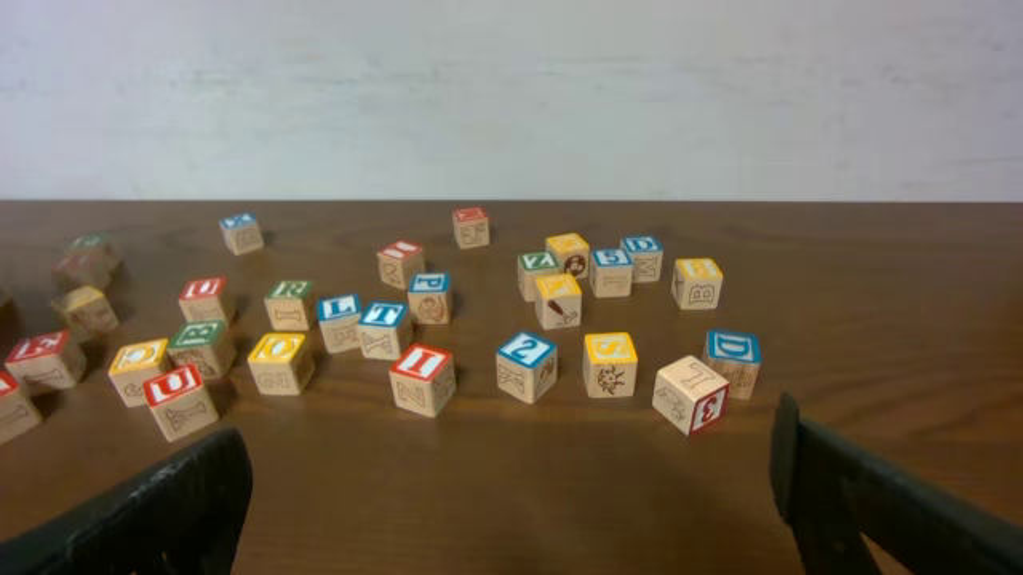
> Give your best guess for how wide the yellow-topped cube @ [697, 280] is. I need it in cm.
3.7 cm.
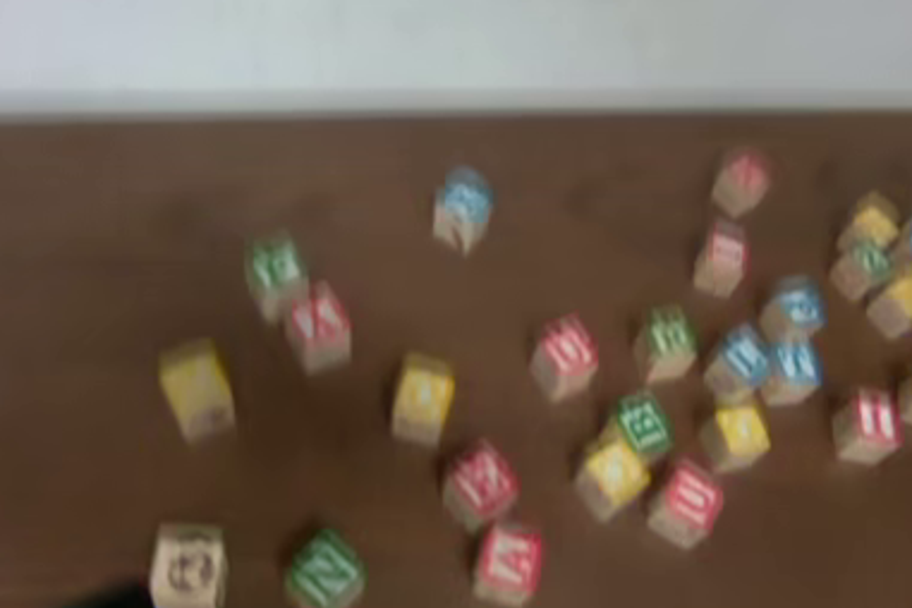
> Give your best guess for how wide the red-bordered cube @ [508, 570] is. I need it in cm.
3.2 cm.
